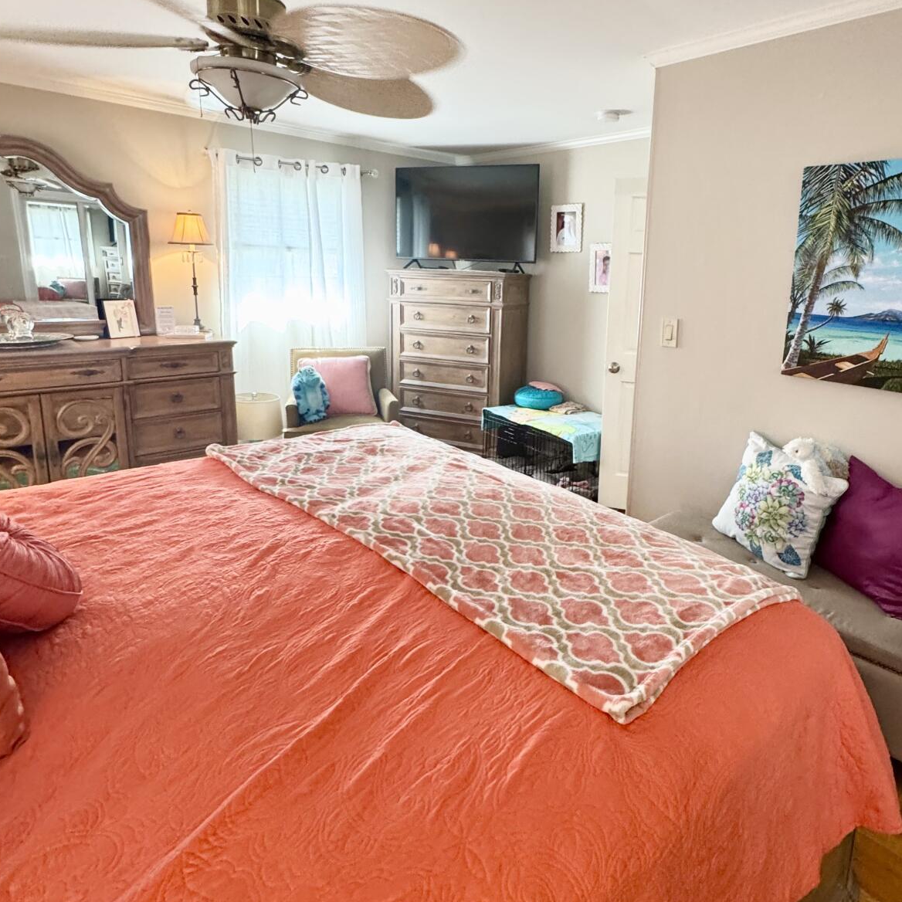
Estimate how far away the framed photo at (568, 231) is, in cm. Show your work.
Edge pixels: (567, 204), (566, 253)
Actual size ≈ 37.2 cm
Apparent size = √((567 - 566)² + (253 - 204)²) = 49 px
Focal length ≈ 620 px
Depth = focal length × actual size / apparent size = 620 × 37.2 / 49 = 470.7 cm
